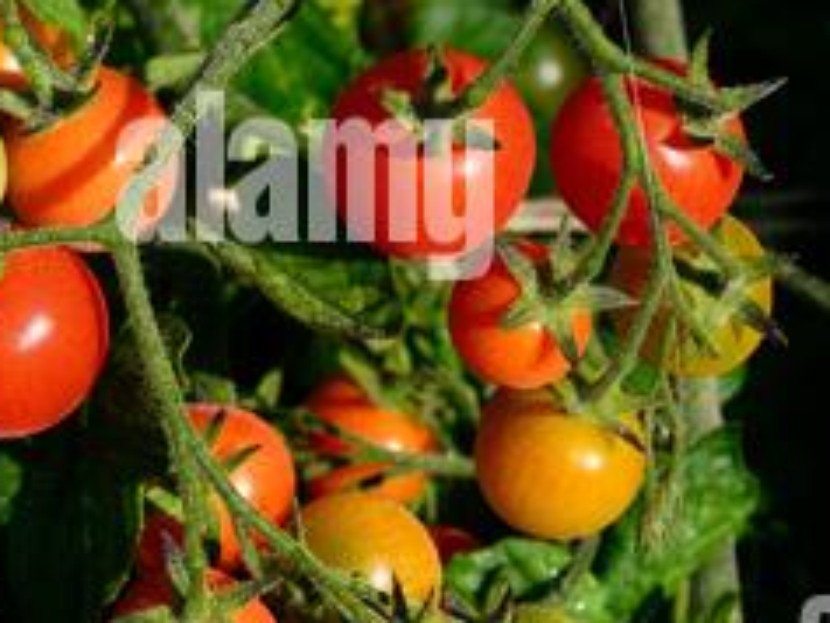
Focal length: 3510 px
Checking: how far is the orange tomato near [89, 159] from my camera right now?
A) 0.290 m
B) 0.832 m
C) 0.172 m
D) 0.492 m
D)
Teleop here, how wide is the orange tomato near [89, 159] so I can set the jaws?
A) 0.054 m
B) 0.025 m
B)
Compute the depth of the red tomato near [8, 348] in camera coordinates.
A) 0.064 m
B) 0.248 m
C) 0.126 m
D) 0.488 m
D)
